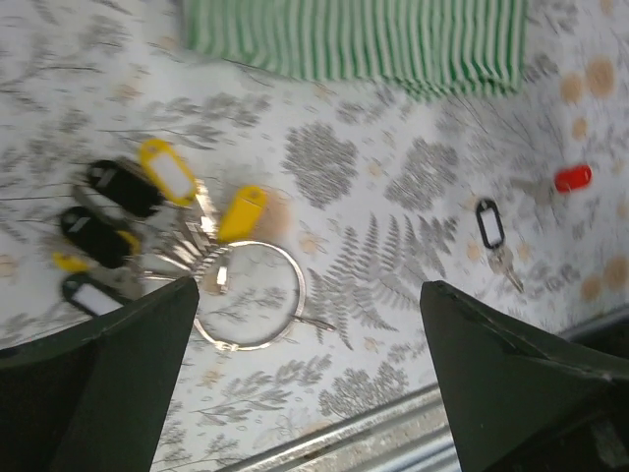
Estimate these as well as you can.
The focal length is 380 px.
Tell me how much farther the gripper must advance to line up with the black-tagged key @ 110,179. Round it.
10 centimetres.
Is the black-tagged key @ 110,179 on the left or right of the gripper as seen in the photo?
Left.
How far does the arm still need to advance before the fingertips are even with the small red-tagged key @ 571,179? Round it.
20 centimetres.
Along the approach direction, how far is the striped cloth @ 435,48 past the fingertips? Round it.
22 centimetres.
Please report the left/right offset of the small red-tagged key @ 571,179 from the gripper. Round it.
Right 25 centimetres.
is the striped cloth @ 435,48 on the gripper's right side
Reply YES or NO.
YES.
